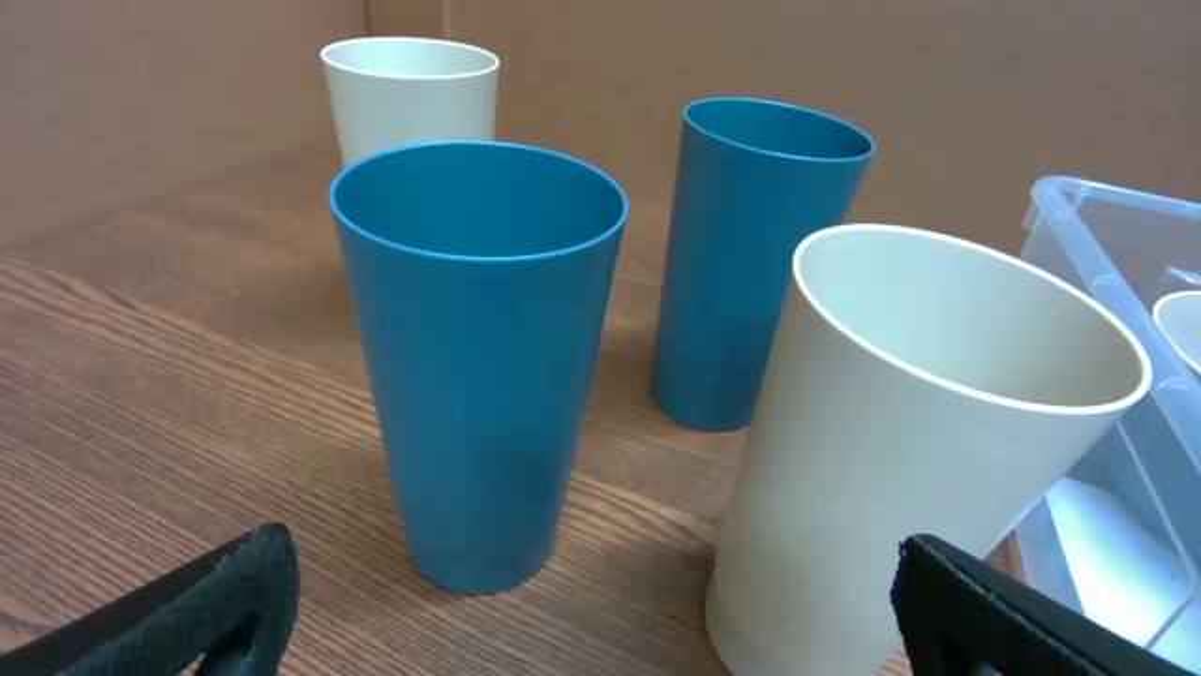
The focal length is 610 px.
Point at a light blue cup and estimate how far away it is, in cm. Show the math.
Pixel: (481, 222)
Endpoints: (465, 141), (553, 539)
Span in pixels = √((553 − 465)² + (539 − 141)²) = 408 px
Real span ≈ 16.3 cm
Depth = focal length × real span ÷ span in pixels = 610 × 16.3 ÷ 408 = 24.4 cm
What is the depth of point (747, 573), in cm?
20.8
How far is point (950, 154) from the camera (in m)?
0.505
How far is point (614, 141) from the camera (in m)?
0.608
